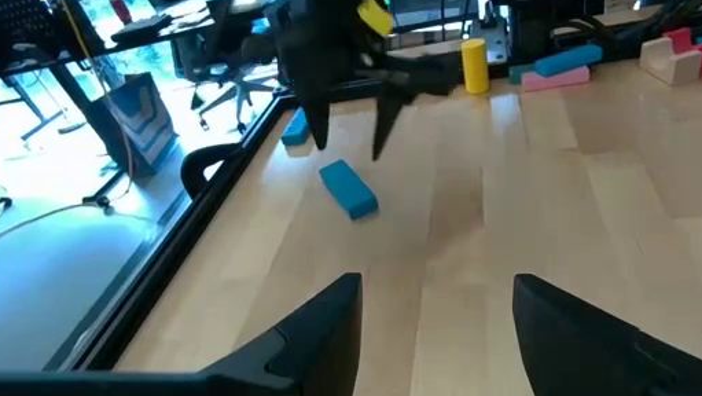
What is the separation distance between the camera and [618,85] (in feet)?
1.569

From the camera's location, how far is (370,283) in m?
0.345

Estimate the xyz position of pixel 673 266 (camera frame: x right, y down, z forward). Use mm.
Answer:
(218, 45, 279)

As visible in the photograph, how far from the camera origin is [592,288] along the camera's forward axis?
11.18 inches

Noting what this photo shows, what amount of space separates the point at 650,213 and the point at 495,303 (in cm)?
14.5

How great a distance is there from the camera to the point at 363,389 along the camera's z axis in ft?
0.897

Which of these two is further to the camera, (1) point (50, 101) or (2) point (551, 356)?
(1) point (50, 101)

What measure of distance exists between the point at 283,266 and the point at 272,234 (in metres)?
0.051

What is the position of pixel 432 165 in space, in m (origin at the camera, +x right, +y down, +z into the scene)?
(0.084, -0.033, 0.454)

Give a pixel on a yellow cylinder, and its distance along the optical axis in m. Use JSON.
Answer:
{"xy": [473, 65], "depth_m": 0.540}

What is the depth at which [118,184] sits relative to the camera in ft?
8.769

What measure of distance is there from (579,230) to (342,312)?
0.303m

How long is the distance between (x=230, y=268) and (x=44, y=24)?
2008mm

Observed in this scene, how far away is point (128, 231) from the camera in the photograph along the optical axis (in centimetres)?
223.8

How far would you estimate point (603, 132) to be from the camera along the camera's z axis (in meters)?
0.419

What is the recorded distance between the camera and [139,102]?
2630 millimetres

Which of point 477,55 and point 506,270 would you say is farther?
point 477,55

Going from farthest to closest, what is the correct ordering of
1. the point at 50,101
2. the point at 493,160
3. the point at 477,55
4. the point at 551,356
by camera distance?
the point at 50,101 > the point at 477,55 > the point at 493,160 > the point at 551,356
